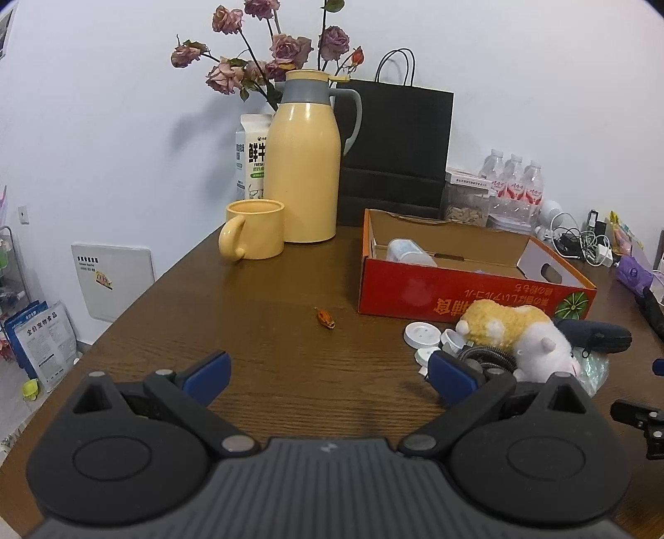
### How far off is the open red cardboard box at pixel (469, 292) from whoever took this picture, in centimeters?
Its depth is about 32.4 cm.

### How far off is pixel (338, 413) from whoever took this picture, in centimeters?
Its depth is about 22.5 cm.

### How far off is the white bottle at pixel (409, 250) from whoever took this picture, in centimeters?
Its depth is about 36.8 cm.

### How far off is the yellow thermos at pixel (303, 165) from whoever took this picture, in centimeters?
Its depth is about 49.3 cm.

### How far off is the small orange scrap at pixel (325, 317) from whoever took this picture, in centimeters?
Its depth is about 33.2 cm.

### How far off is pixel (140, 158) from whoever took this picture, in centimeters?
Its depth is about 74.7 cm.

